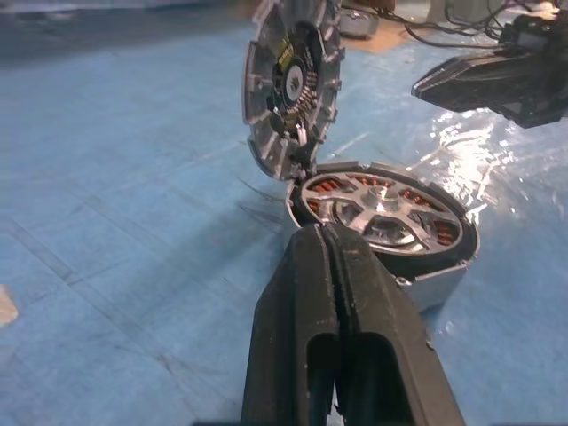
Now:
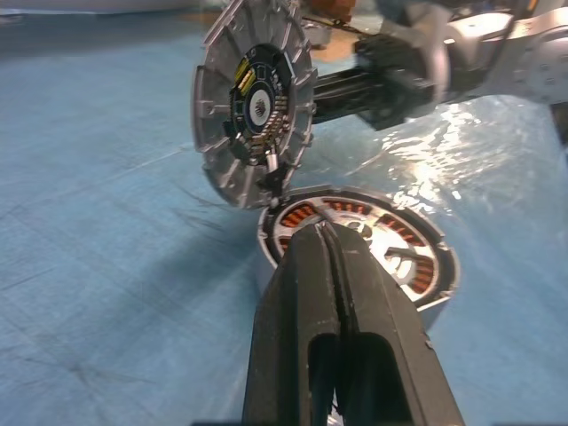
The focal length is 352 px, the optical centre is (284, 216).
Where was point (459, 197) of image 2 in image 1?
[526, 196]
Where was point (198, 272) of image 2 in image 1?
[267, 268]
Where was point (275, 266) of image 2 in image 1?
hidden
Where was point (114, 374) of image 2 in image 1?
[196, 365]
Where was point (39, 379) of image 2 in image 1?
[129, 366]
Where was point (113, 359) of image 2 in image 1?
[194, 351]
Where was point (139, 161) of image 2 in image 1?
[200, 153]
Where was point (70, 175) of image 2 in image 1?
[137, 167]
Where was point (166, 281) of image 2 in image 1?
[237, 275]
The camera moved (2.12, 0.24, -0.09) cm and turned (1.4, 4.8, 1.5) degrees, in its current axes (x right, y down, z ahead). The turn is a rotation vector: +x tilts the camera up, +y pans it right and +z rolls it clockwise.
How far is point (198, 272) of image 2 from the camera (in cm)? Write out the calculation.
Same point in image 1: (267, 268)
Lens distortion: small
Corrected for the turn = (267, 268) rotated by (-1.4, -4.8, -1.5) degrees = (239, 278)
Shift in x = 239 − 198 = 41 px
Pixels from centre = 239 − 284 = -45 px
Depth = (focal length × move right − pixels from centre × move ahead) ÷ shift = (352 × 2.12 − (-45) × (-0.09)) ÷ 41 = (746.24 − 4.05) ÷ 41 = 742.19 ÷ 41 = 18.1 cm
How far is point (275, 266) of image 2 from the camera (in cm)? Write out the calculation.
Same point in image 1: hidden, so can't triangulate
Estimated depth ≈ 14.5 cm
